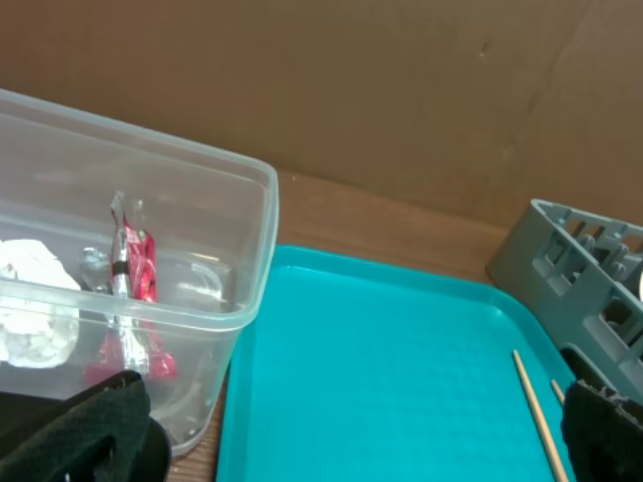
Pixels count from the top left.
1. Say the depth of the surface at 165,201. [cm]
About 34.7 cm from the camera.
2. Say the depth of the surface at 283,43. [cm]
About 52.7 cm from the camera.
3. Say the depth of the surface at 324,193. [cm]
About 57.9 cm from the camera.
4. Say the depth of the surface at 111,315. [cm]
About 18.9 cm from the camera.
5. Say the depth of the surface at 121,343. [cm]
About 20.4 cm from the camera.
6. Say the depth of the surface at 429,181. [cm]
About 62.6 cm from the camera.
